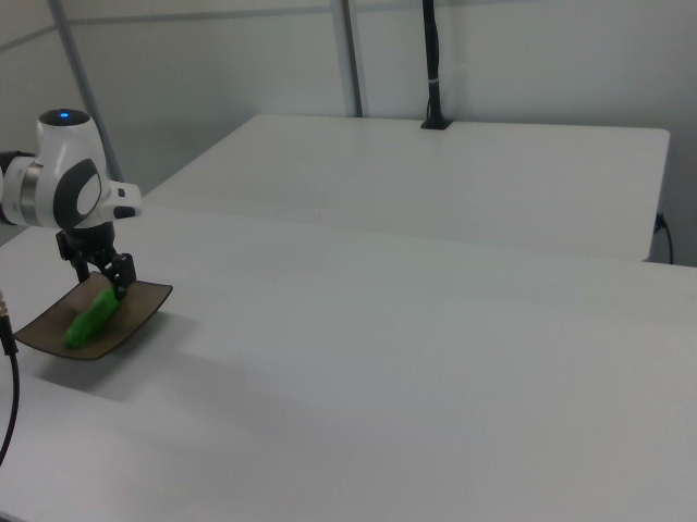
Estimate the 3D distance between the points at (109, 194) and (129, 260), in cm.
12.4
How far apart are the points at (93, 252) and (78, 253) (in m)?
0.028
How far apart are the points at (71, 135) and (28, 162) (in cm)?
6.8
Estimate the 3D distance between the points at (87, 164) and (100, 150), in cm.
5.2
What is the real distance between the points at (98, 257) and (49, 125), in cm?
26.1
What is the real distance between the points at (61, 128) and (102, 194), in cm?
13.1
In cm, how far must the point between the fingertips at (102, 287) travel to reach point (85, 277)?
4.0
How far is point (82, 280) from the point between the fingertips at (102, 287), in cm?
4.1
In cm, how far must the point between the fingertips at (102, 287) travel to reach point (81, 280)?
4.1
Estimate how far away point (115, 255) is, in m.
1.109
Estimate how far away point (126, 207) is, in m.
1.056
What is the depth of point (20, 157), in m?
0.924
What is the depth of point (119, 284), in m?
1.142
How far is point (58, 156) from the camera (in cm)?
91.8
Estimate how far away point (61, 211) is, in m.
0.909
